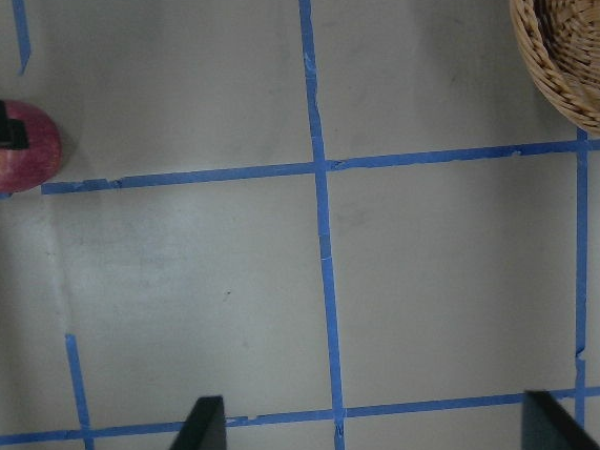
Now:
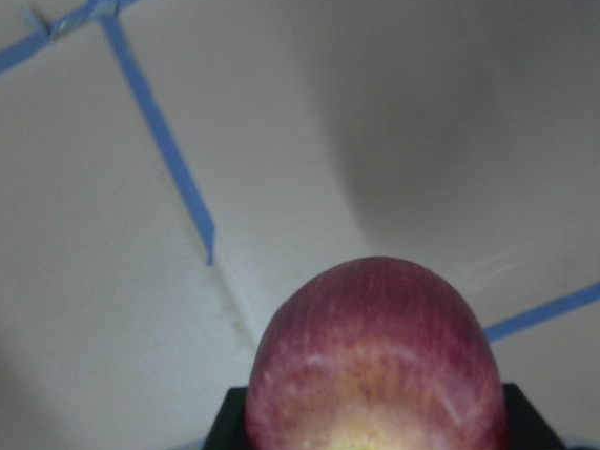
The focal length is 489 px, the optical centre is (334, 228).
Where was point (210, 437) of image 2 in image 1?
on the gripper
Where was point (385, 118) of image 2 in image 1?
[149, 22]
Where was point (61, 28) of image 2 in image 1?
out of view
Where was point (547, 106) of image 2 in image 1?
[243, 49]
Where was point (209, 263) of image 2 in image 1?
[20, 74]
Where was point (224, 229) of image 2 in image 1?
[35, 56]
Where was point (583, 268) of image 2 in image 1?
[244, 154]
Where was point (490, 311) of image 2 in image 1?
[183, 163]
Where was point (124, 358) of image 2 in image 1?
out of view
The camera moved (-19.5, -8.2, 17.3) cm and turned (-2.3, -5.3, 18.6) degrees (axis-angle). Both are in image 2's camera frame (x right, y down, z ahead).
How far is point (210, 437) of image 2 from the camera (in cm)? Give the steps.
Same point in image 1: it moves with the camera, so can't triangulate
Depth by eye ≈ 12.1 cm
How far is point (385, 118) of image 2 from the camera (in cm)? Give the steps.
Same point in image 1: (149, 22)
Lens distortion: small
Without the rotation = (149, 22) rotated by (2.3, 5.3, -18.6) degrees = (139, 68)
Parallax in x = 139 − 385 = -246 px
Pixels from centre = 139 − 334 = -195 px
Depth = (focal length × move right − pixels from centre × move ahead) / parallax = (489 × (-19.5) − (-195) × 17.3) / (-246) = (-9535.5 − (-3373.5)) / (-246) = -6162 / (-246) = 25.0 cm
